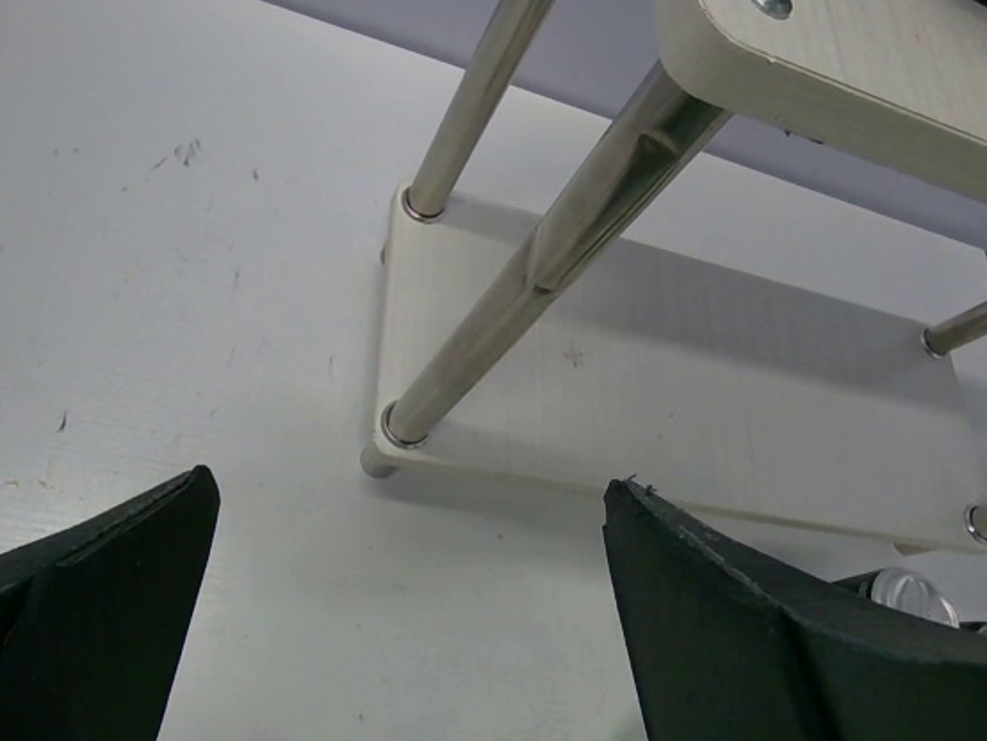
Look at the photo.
fingertips → the dark can seen at (x=898, y=590) (cm) = 34.9
